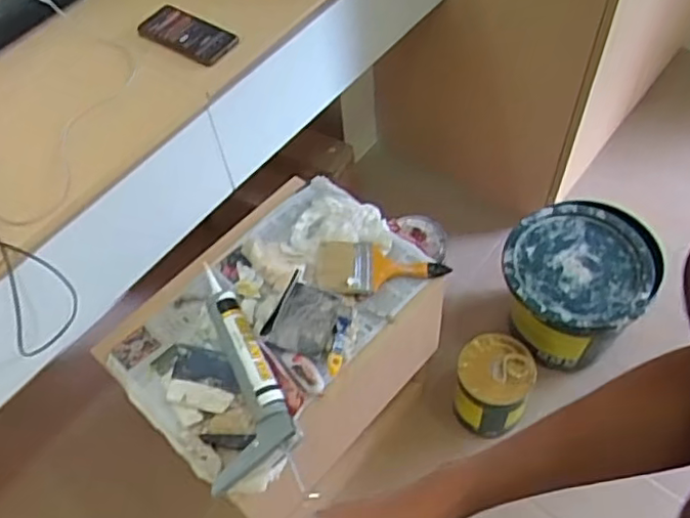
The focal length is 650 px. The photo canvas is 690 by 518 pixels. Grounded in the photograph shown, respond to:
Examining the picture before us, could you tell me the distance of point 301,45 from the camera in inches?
40.79

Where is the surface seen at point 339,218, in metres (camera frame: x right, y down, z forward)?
(-0.010, -0.071, 1.144)

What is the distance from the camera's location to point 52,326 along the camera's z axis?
0.930 meters

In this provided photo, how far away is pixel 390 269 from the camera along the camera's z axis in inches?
42.73

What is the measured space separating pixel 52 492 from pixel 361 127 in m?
1.095

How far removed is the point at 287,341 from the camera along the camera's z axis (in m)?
1.025

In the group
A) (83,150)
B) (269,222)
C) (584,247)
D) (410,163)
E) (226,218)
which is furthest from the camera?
(410,163)

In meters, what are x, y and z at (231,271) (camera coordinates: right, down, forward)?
(-0.196, 0.022, 1.132)

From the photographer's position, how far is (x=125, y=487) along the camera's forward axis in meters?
1.496

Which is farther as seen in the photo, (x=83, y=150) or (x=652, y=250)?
(x=652, y=250)

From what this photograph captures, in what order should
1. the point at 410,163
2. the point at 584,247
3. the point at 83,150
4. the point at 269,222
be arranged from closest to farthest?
the point at 83,150 < the point at 269,222 < the point at 584,247 < the point at 410,163

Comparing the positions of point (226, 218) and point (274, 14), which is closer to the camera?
point (274, 14)

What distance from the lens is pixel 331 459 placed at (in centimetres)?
142.5

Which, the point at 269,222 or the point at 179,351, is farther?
the point at 269,222

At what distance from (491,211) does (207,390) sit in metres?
1.151

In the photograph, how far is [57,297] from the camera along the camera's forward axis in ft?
3.003

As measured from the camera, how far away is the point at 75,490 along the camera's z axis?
146.4 centimetres

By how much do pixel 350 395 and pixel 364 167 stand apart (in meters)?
0.538

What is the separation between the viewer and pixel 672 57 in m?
1.801

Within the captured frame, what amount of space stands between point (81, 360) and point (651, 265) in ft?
3.908

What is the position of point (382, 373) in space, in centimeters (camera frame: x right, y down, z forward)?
(8.4, 25.6, 146.3)

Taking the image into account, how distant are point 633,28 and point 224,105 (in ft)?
3.679

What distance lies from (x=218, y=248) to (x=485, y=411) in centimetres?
63.3
